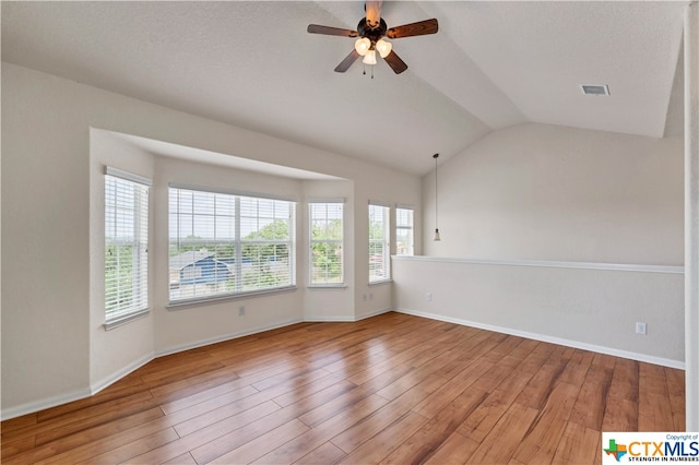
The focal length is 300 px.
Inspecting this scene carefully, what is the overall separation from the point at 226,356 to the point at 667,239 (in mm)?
6064

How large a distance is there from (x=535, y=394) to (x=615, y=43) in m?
2.93

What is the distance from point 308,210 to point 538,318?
3820 mm

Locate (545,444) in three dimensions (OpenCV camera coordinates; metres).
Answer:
(1.36, 1.47, 2.07)

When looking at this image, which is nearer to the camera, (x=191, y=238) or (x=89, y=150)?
(x=89, y=150)

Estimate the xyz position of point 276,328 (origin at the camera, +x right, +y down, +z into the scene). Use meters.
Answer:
(-1.14, 1.50, 4.69)

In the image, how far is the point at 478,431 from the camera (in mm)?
2207

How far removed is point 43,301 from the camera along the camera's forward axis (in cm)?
251

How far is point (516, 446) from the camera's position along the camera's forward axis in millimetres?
2045

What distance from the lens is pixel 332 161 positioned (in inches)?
188

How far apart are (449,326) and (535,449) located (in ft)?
9.12

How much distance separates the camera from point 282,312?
4.80 m

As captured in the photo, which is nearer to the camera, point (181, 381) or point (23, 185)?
point (23, 185)

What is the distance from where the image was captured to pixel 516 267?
4.44 meters

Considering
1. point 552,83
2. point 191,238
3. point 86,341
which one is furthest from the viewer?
point 191,238

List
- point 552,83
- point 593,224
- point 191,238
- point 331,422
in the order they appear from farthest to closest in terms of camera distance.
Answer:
point 593,224, point 191,238, point 552,83, point 331,422

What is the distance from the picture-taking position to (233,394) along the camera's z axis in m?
2.74

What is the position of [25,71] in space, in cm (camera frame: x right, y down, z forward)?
(-263, -131, 243)

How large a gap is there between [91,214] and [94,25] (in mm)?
1562

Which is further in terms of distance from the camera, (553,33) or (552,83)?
(552,83)

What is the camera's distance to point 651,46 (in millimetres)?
2162

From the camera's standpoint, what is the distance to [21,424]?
230 centimetres

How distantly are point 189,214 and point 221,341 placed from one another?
5.80ft
